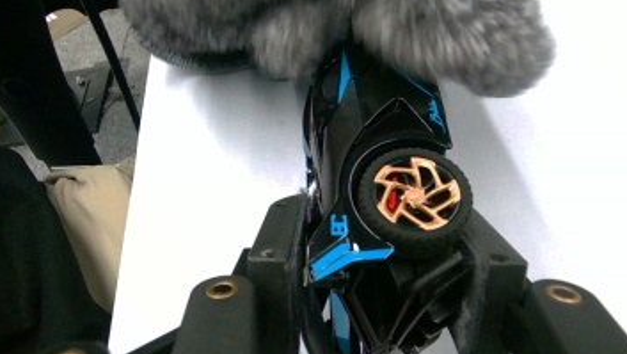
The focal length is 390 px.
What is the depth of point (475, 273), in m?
0.065
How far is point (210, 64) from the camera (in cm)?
17.8
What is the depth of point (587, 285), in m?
0.130
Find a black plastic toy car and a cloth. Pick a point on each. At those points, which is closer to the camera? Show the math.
Black plastic toy car: pixel (389, 191), depth ≈ 7.1 cm
Cloth: pixel (87, 189), depth ≈ 27.6 cm
Depths: 7.1 < 27.6
Closer: black plastic toy car
